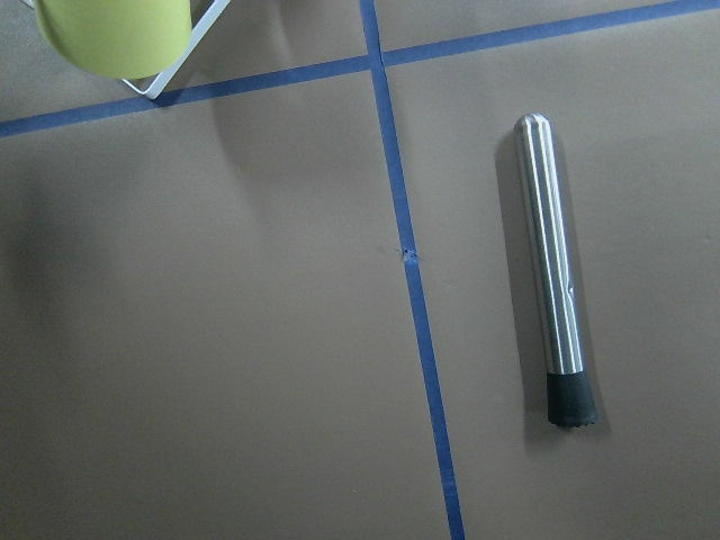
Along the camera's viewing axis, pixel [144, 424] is 14.5 in out.
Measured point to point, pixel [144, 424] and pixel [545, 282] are 11.5 in apart.
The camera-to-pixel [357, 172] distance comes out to 14.1 in.
